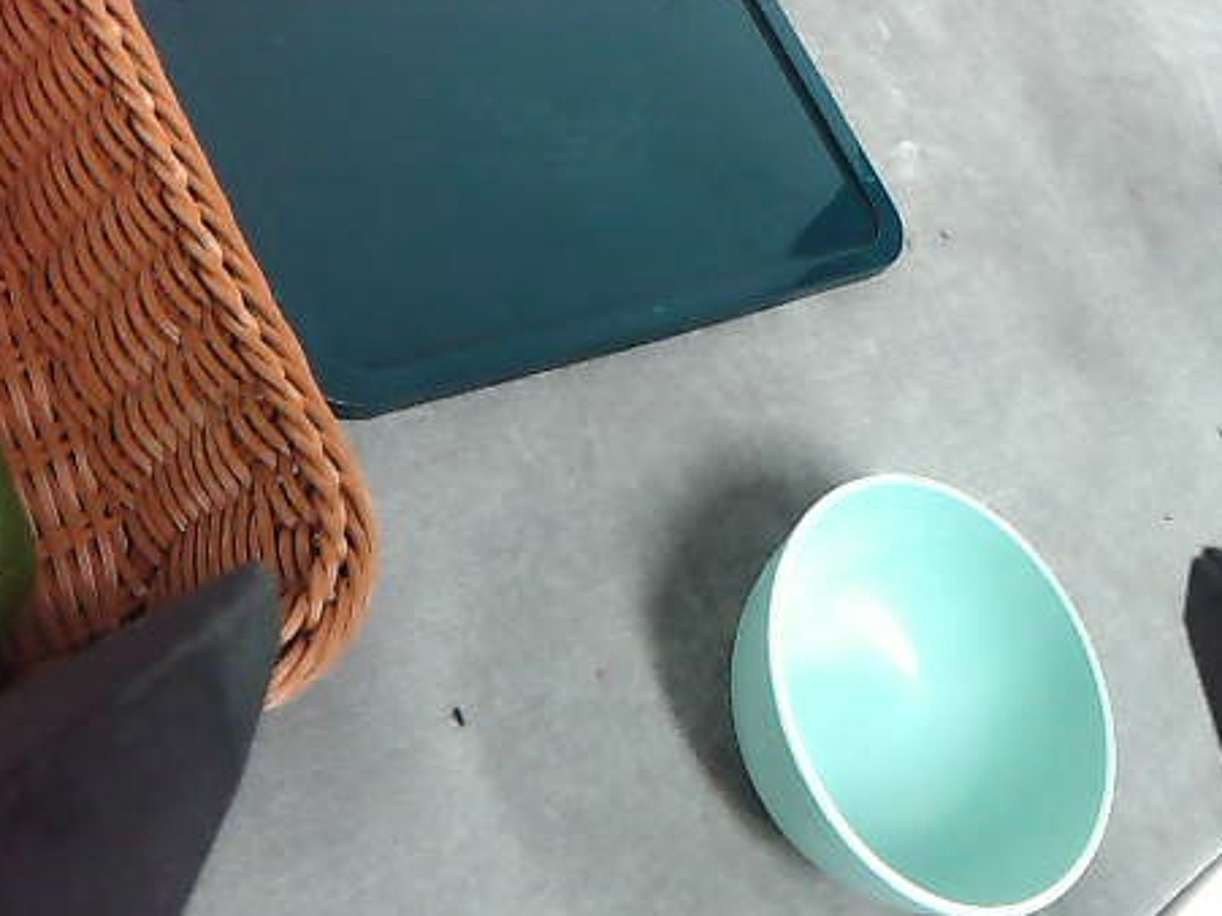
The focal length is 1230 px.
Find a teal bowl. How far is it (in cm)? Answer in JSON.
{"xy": [919, 700], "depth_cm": 38.5}
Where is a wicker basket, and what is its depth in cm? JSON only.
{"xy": [101, 299], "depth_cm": 29.8}
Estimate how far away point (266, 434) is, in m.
0.28
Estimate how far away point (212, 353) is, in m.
0.28
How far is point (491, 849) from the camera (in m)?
0.31
